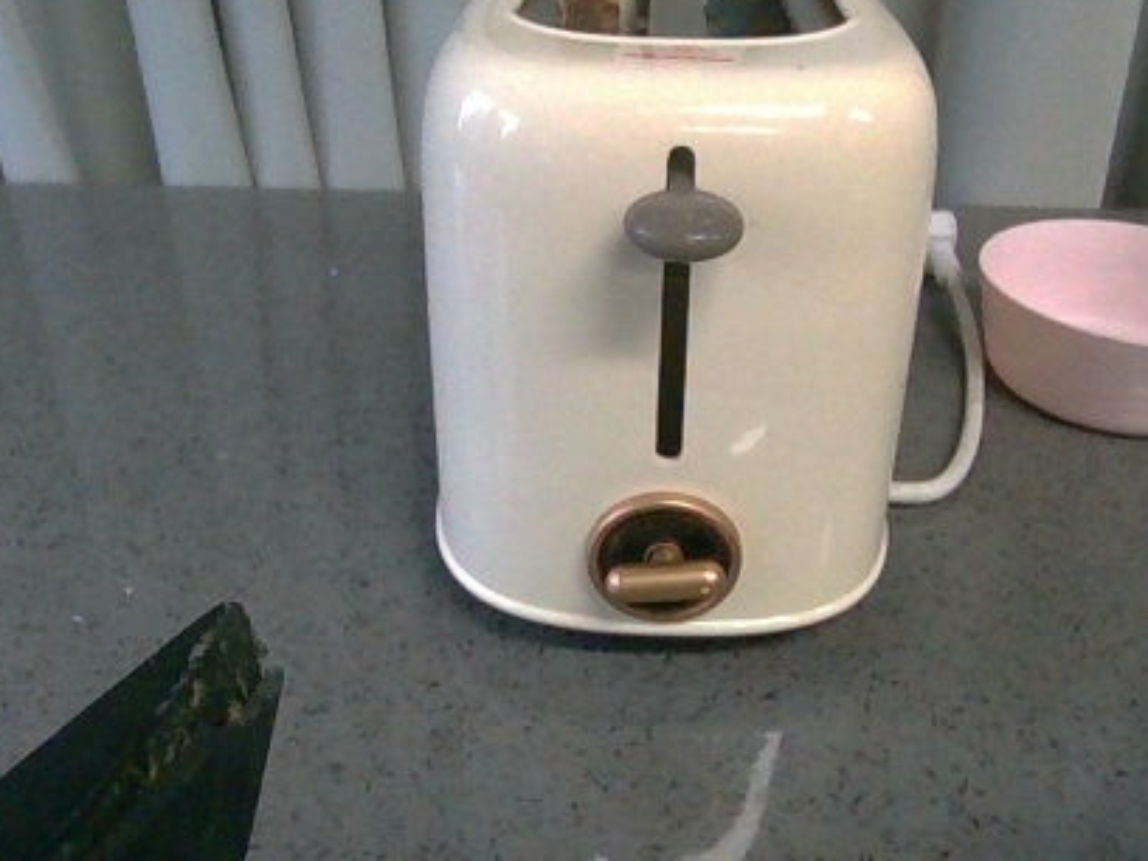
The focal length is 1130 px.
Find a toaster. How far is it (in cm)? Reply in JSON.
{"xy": [676, 209], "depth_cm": 22.6}
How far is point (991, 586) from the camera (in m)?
0.34
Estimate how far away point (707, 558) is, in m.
0.28
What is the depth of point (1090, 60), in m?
0.59
